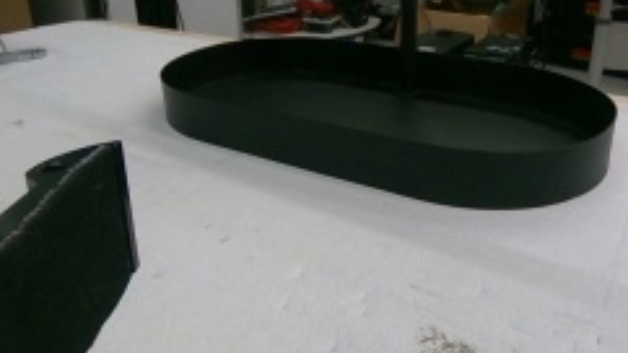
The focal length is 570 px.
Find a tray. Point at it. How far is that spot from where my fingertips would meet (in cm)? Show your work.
Where the fingertips would meet: pixel (384, 172), depth ≈ 11.2 cm
Tray: pixel (387, 159), depth ≈ 27.7 cm
Forward = object depth − fingertip depth = 27.7 − 11.2 = 16.5 cm
Right of the fingertips ≈ 1.5 cm
Down from the fingertips ≈ 0.4 cm
Distance = √(forward² + right² + down²) = √(16.5² + 1.5² + 0.4²) = 16.6 cm
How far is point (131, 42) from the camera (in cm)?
59.9
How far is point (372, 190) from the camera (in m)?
0.286
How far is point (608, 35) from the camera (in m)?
1.747
